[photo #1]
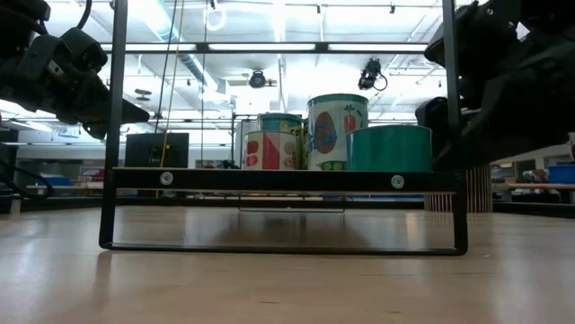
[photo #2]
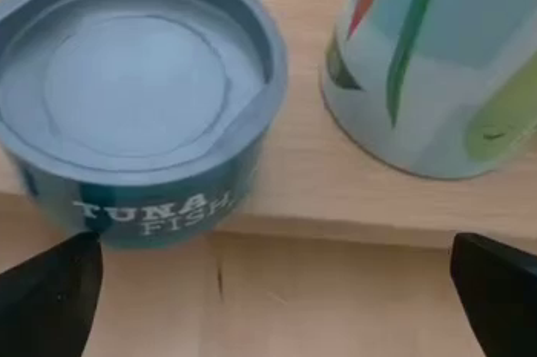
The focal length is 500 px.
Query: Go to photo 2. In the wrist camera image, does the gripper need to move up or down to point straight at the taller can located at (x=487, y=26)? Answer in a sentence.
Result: Move the hand up.
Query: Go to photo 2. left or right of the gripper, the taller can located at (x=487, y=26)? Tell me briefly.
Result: Right, no doubt.
